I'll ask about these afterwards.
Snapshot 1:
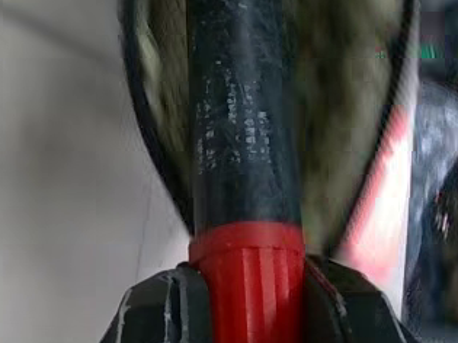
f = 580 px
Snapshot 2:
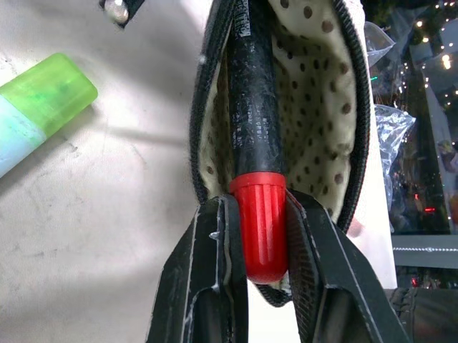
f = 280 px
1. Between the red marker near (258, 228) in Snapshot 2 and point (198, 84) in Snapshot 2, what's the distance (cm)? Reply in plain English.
Around 5.5 centimeters, point to point.
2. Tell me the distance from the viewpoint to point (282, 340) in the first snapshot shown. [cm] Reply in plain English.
It's 8.5 centimeters away.
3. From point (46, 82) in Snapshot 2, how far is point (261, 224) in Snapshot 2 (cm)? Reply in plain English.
Roughly 11.3 centimeters.
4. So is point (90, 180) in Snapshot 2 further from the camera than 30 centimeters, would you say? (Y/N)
N.
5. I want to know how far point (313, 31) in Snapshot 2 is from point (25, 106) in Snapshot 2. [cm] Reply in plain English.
I'd say 11.9 centimeters.
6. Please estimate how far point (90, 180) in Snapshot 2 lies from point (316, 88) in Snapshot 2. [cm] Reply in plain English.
The distance is about 11.7 centimeters.
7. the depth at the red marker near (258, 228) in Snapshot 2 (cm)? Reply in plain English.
8.6 centimeters, roughly.
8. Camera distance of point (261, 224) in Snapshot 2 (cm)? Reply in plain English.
It's roughly 8.6 centimeters from the lens.
